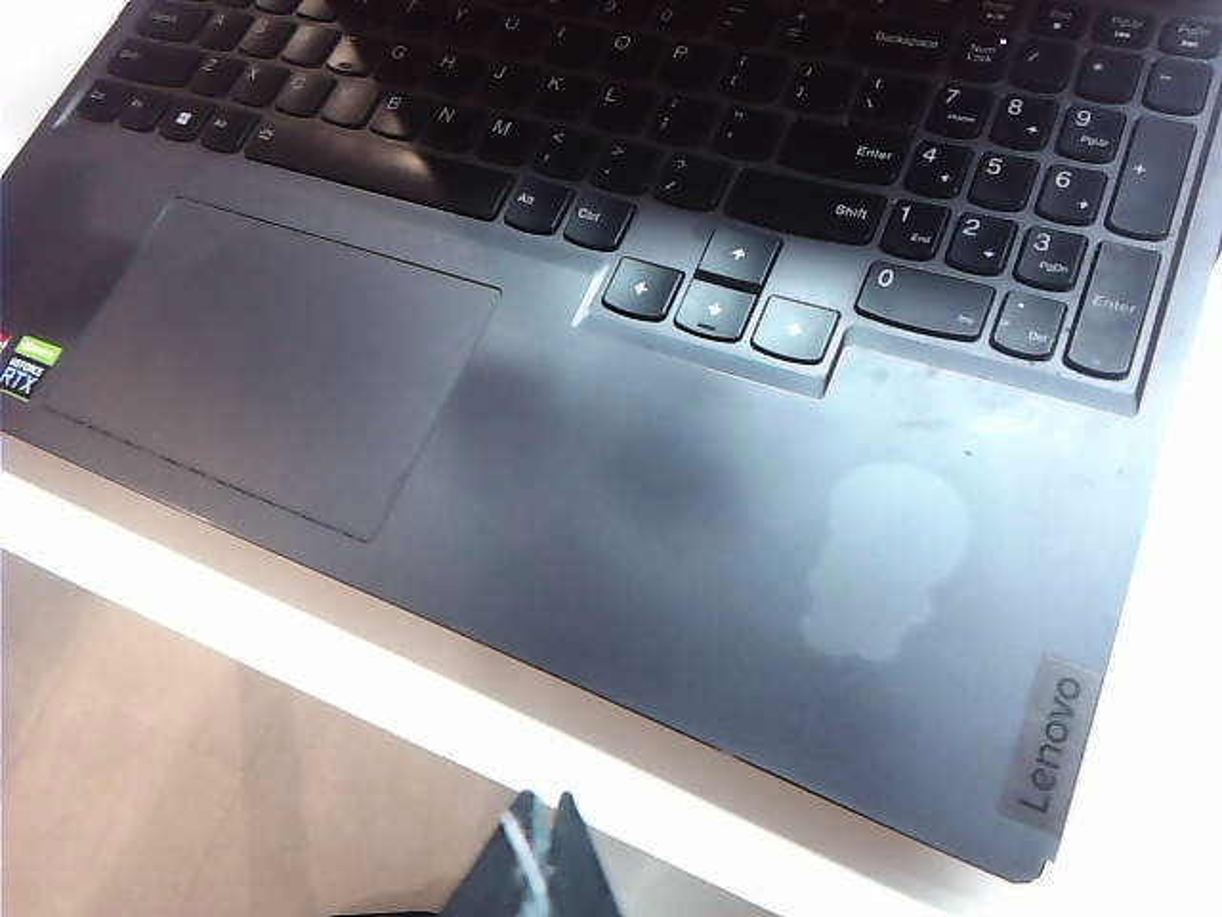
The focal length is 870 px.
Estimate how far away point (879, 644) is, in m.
0.181
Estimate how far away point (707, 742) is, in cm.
18.1
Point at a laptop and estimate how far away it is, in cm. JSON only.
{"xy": [631, 478], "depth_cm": 20.6}
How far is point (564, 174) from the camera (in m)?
0.244
